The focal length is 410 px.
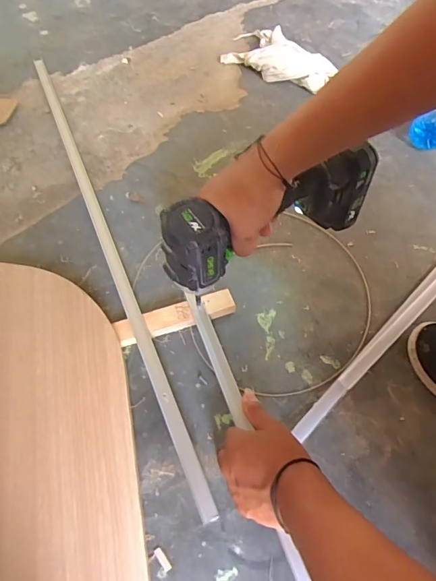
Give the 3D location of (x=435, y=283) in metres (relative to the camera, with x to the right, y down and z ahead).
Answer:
(0.304, -0.010, 0.578)

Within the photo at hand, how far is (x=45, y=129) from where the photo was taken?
723 millimetres

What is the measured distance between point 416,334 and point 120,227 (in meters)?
0.43

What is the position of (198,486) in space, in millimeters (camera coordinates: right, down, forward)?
(-20, 200, 423)

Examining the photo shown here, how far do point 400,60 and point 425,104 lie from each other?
4.0 centimetres

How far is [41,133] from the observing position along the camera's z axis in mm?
718

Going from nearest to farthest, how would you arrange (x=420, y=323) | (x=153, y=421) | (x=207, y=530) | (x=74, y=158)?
(x=207, y=530) < (x=153, y=421) < (x=420, y=323) < (x=74, y=158)

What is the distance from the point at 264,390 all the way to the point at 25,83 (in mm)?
721

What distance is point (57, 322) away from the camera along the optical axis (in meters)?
0.50

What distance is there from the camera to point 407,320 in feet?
1.78

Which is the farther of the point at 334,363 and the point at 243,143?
the point at 243,143

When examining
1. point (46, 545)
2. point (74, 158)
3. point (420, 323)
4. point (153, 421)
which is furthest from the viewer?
point (74, 158)

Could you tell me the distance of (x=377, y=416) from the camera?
483 mm

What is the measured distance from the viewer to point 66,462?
1.352 feet

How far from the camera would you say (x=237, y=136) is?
0.73 meters

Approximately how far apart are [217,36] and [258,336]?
697 millimetres

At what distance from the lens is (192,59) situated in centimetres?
83.8

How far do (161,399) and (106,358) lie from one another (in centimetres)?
7.9

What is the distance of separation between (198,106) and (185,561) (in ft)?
2.32

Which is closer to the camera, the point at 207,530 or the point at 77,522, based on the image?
the point at 77,522

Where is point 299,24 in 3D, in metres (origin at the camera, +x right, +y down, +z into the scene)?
(0.181, -0.592, 0.921)

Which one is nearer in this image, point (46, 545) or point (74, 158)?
point (46, 545)

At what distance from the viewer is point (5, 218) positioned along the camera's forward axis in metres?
0.63
